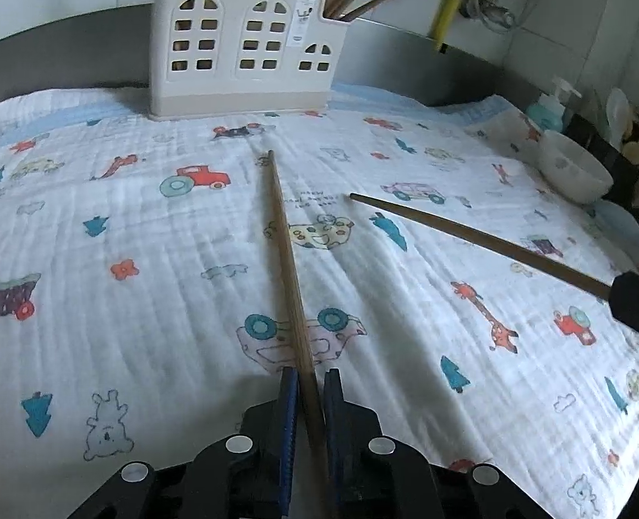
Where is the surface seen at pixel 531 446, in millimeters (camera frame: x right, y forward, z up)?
(99, 116, -82)

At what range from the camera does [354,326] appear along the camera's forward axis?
147 millimetres

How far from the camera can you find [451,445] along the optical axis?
0.368 feet

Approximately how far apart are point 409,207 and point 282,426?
0.187 meters

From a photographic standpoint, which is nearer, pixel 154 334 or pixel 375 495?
pixel 375 495

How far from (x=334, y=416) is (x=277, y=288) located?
2.98 inches

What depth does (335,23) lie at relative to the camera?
0.275 meters

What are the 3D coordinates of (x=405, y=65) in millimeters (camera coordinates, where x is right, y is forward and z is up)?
(129, 437, 292)

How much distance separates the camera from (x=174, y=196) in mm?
187

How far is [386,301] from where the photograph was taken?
0.524 feet

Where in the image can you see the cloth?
[89,279]

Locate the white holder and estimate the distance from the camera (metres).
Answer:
(243, 43), 0.249 metres

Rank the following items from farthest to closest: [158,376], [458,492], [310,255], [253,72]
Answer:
[253,72] → [310,255] → [158,376] → [458,492]

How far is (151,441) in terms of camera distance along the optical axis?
0.093 m

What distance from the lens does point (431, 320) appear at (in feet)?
0.519

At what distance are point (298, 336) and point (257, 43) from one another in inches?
10.22

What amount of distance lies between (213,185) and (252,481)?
0.176m

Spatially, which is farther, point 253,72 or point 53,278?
point 253,72

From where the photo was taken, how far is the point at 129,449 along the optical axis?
0.088 meters

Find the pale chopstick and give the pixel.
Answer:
(287,263)
